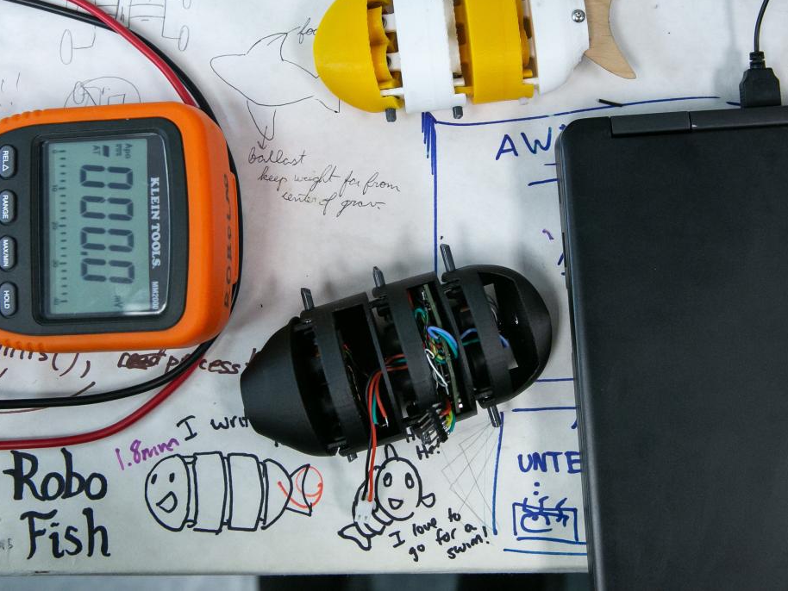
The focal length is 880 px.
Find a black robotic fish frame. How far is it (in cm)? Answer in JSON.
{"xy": [399, 360], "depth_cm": 34.2}
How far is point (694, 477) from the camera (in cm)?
32.1
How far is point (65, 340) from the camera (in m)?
0.344
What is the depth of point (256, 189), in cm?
38.9
